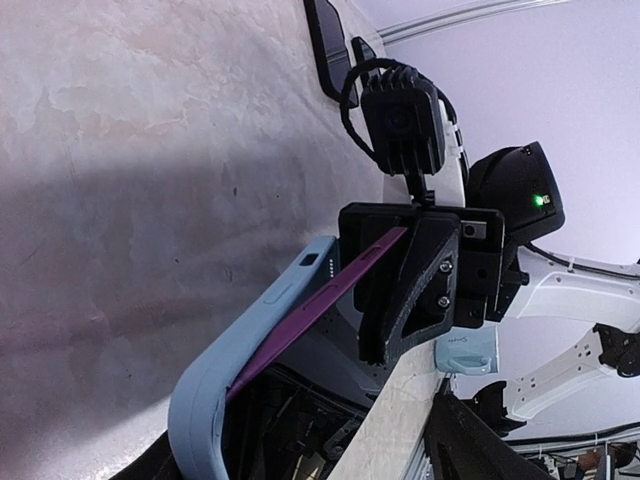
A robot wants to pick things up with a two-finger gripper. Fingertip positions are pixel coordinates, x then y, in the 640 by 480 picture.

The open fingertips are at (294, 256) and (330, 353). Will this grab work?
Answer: Yes

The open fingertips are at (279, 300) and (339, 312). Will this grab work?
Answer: No

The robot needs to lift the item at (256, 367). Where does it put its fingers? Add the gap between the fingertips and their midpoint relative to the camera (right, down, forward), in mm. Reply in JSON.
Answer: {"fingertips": [[275, 261], [319, 377]], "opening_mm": 37, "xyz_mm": [-6, 23, 97]}

